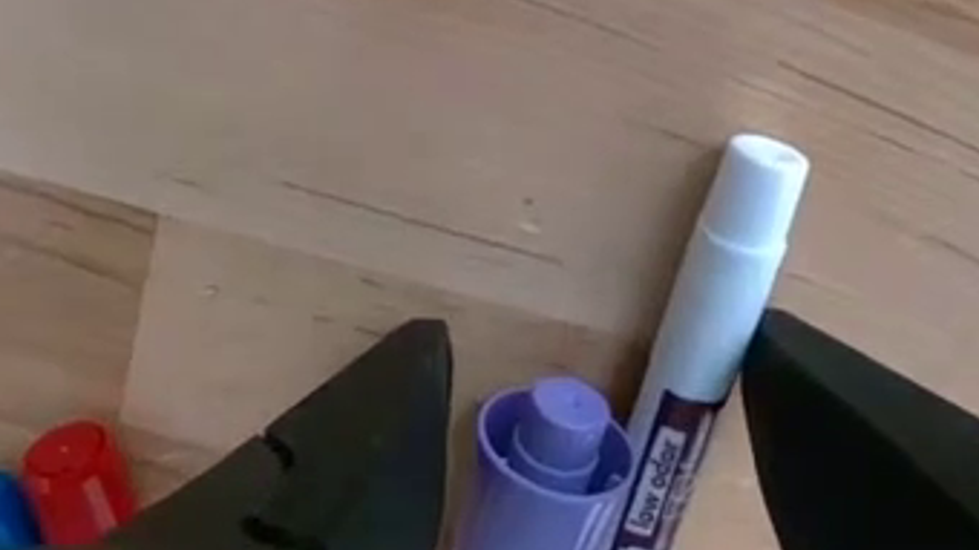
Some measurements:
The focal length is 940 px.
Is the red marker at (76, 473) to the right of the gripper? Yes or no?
No
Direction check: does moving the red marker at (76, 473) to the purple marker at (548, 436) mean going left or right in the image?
Right
